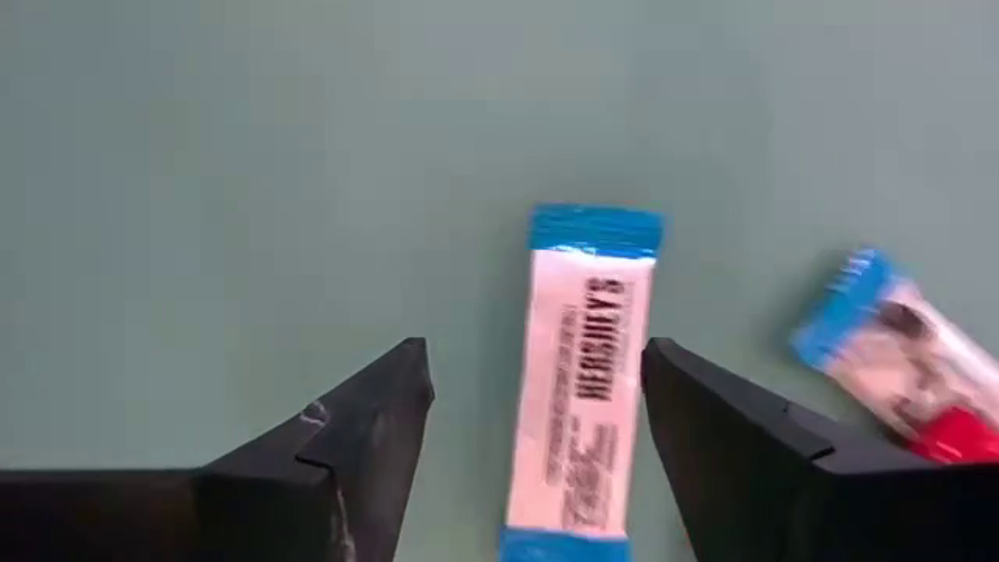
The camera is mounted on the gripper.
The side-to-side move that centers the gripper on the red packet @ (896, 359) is 92mm to the right.
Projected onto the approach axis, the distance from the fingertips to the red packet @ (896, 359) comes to 18mm.
